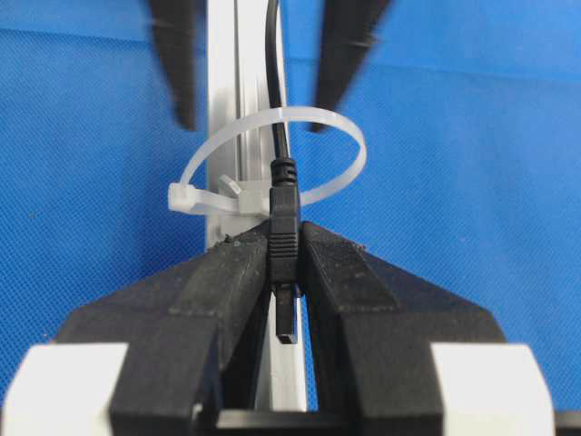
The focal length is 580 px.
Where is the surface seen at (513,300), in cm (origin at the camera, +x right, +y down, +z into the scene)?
(8.8, 3.2, 21.7)

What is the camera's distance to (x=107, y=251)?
20.5 centimetres

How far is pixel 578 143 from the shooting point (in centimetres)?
25.9

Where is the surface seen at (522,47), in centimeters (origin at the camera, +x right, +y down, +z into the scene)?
(11.9, -8.2, 28.3)

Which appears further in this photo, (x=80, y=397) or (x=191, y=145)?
(x=191, y=145)

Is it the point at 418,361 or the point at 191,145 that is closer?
the point at 418,361

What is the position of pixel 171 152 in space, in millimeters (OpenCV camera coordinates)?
(-43, -24, 228)

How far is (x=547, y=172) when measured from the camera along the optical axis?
0.817 feet

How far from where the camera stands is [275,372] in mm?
172

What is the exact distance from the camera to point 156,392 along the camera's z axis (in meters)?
0.063

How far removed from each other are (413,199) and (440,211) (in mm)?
12

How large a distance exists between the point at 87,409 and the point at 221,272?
4.1cm

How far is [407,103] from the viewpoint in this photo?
25.6cm

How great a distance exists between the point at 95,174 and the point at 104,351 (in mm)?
160

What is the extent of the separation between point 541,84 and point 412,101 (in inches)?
2.68

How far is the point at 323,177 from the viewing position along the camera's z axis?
0.232m

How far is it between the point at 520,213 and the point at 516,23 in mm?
112

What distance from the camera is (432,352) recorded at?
0.223 ft

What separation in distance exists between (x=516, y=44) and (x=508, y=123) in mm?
51

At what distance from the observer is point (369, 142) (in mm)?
243
